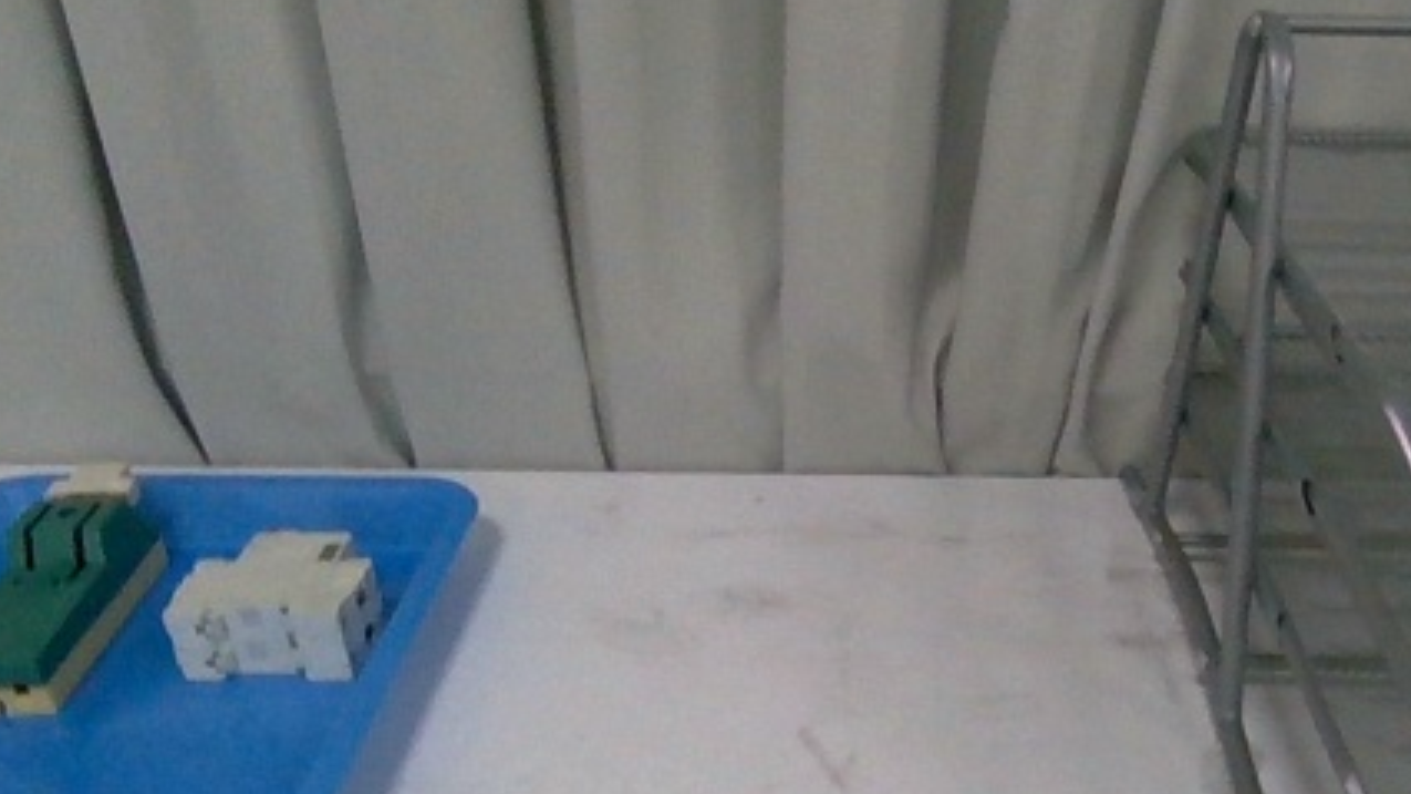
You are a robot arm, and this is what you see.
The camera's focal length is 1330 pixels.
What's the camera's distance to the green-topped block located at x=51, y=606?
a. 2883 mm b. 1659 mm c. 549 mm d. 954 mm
c
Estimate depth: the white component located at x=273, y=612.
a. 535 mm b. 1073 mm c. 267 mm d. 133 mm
a
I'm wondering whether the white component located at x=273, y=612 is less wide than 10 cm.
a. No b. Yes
b
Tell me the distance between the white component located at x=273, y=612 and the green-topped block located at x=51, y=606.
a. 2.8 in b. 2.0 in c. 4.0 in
c
